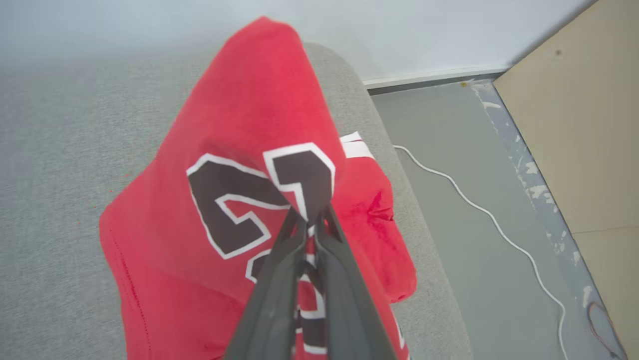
The depth of point (386, 196) is 254 millimetres.
The camera is separated from the tan board near (573, 124) by 772 millimetres.
Point (468, 165) sits 845 millimetres from the camera.
The camera is separated from point (84, 145) by 215 millimetres.
From the viewpoint of this photo, point (337, 104) is 309 millimetres away.
The estimated depth of point (416, 119) from the camera is 845 millimetres.
Of point (380, 195) and point (460, 169), the shallower in depth is point (380, 195).
